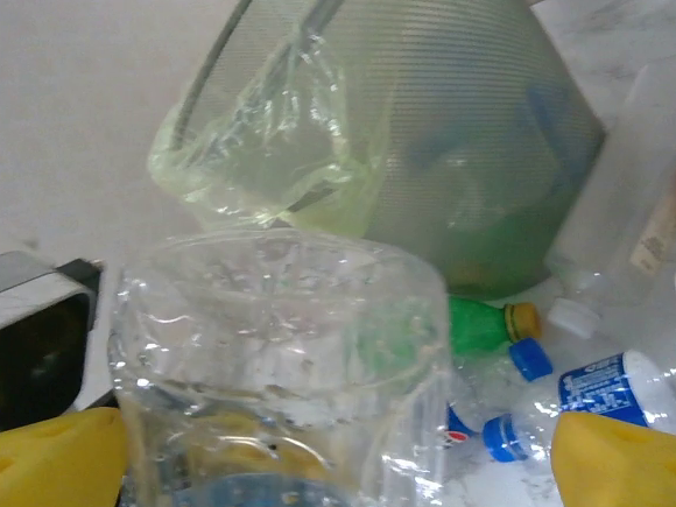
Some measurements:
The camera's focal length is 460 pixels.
the blue label located at <601, 388>/the surface at <118, 113> farther from lens: The surface at <118, 113>
the surface at <131, 159>/the surface at <321, 147> farther from lens: The surface at <131, 159>
the bin located at <453, 126>/the surface at <300, 21> farther from lens: The bin located at <453, 126>
the surface at <471, 115>/the surface at <11, 308> farther from lens: The surface at <471, 115>
the surface at <317, 147> distance from viewpoint: 23.4 centimetres
